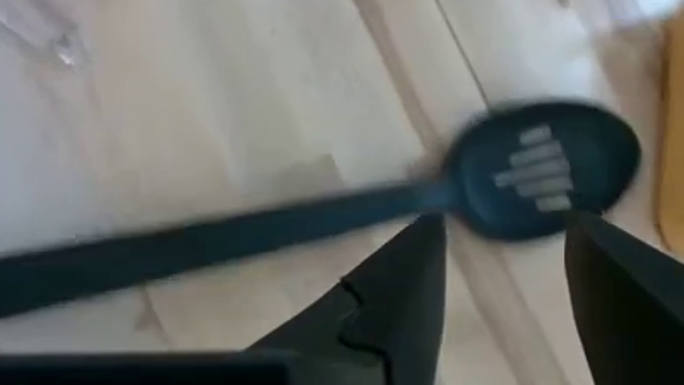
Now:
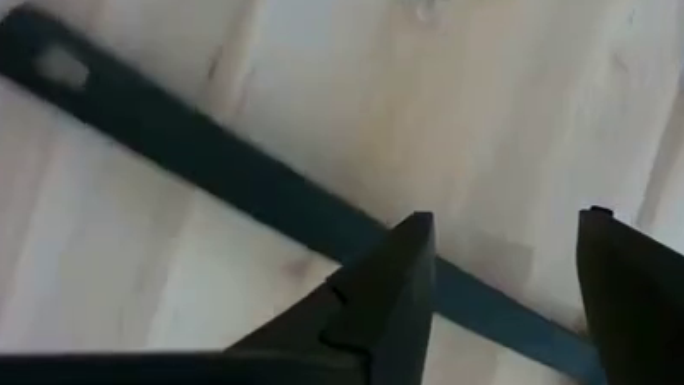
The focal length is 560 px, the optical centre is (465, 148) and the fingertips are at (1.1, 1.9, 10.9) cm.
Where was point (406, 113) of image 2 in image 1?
[124, 137]
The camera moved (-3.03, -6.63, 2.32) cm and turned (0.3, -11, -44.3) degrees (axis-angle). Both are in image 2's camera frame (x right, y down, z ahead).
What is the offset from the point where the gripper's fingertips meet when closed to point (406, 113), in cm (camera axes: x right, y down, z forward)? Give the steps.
In image 1: (124, 137)
Lens distortion: small
Without the rotation = (124, 137) rotated by (-0.3, 11, 44.3) degrees = (341, -38)
Shift in y = -38 - 113 = -151 px
Pixels from centre = -38 - 148 = -186 px
Depth = (focal length · move down - pixels from centre · move ahead) / shift = (560 · (-6.63) - (-186) · 2.32) / (-151) = (-3712.8 - (-431.52)) / (-151) = -3281.28 / (-151) = 21.7 cm
Right of the camera = (x - centre x) · depth / focal length = (406 - 465) · 21.7 / 560 = -2.3 cm
Down from the camera = (y - centre y) · depth / focal length = (113 - 148) · 21.7 / 560 = -1.4 cm
Offset = (right, down, depth) - fingertips = (-2.3, -1.4, 21.7) - (1.1, 1.9, 10.9) = (-3.4, -3.3, 10.8) cm
Would closing now pinch that exact spot? no
